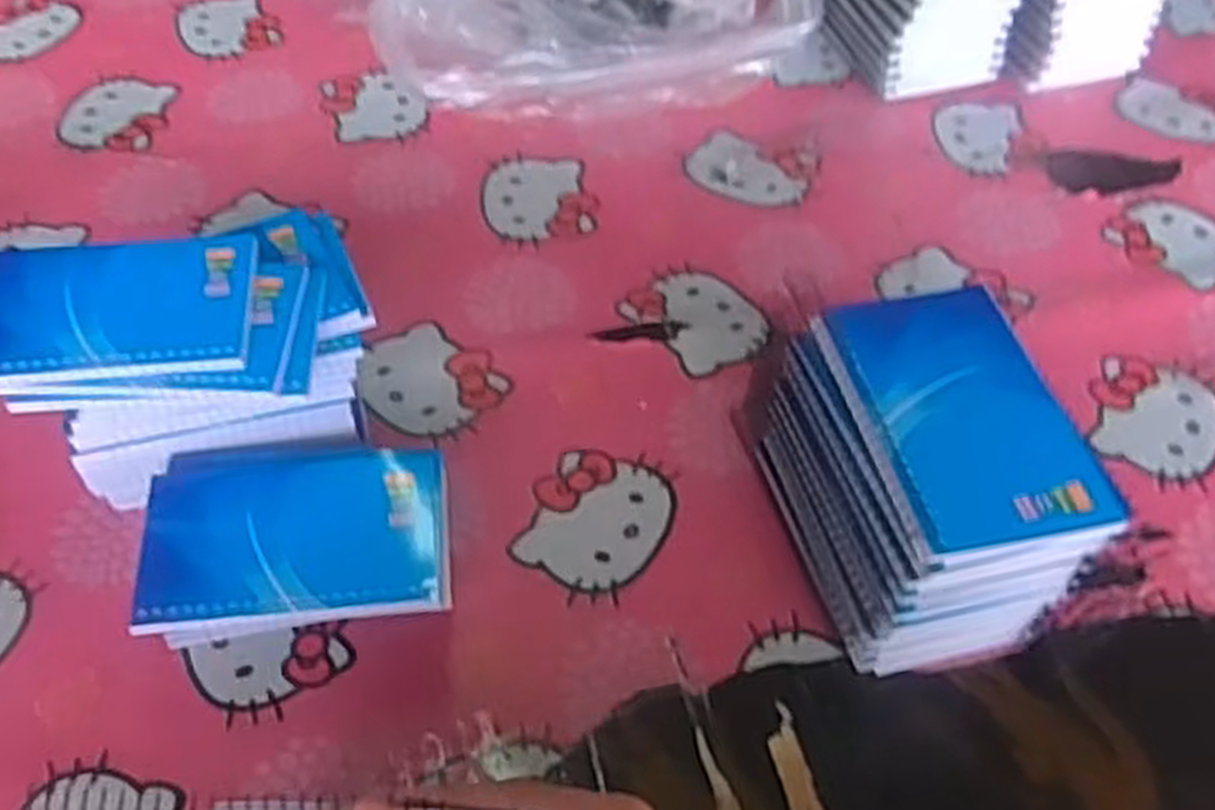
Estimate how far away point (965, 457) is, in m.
0.459
